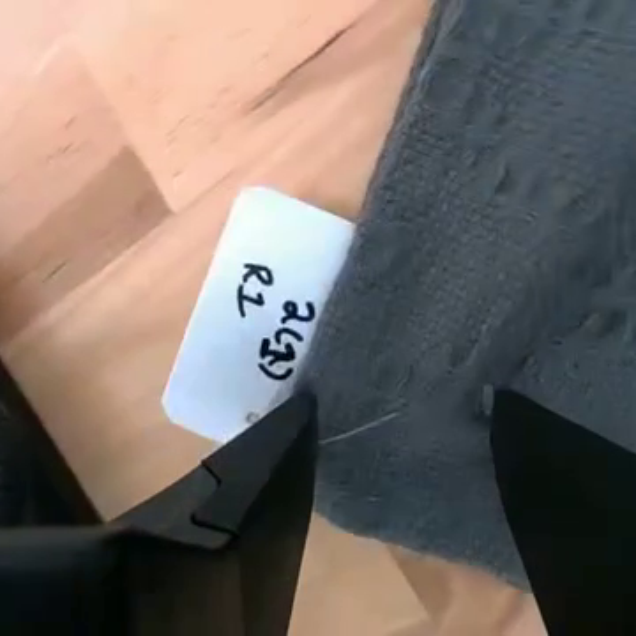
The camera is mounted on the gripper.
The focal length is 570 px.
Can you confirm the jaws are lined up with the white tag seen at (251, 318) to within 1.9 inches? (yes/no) Yes
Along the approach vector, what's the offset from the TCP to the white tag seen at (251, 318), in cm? 2 centimetres
